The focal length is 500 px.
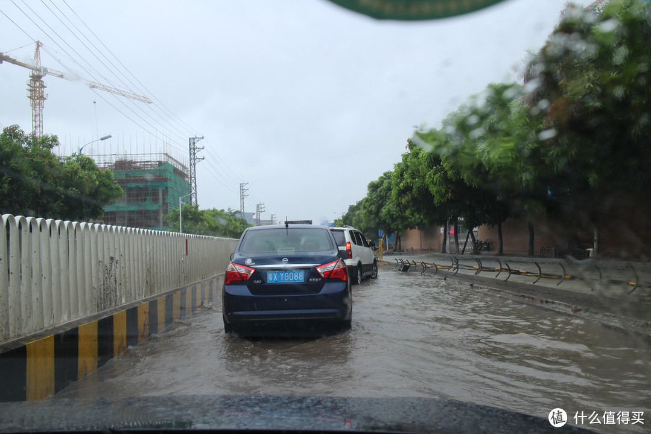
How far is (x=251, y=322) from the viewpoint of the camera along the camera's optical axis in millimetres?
5871

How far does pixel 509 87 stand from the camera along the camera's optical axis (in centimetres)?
307

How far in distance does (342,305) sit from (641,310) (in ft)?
16.4

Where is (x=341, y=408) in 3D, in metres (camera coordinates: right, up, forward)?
(0.06, -0.74, 1.94)

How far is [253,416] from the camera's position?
1.81 m

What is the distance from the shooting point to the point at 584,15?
29.5ft

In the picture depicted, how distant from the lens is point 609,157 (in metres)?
12.5

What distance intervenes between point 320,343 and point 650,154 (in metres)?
10.0

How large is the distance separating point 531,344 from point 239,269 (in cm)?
357

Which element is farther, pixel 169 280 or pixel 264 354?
pixel 169 280

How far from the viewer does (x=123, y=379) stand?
455 cm

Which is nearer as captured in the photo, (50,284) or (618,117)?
(50,284)

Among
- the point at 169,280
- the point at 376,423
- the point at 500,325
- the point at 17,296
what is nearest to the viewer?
the point at 376,423

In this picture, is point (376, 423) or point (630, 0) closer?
point (376, 423)

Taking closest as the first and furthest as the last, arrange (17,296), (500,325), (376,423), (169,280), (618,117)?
(376,423) < (17,296) < (500,325) < (169,280) < (618,117)

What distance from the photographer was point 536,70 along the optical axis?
25.8 ft

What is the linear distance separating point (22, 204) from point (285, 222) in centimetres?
1866

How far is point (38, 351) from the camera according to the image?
3909 millimetres

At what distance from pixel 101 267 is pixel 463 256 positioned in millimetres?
27491

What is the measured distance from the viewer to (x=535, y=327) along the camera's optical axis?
23.2 ft

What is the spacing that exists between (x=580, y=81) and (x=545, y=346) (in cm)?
512

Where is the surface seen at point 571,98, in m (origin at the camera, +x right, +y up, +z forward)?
(4.22, 2.02, 8.61)

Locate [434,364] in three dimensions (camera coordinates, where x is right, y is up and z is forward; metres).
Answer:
(1.08, -1.46, 4.99)
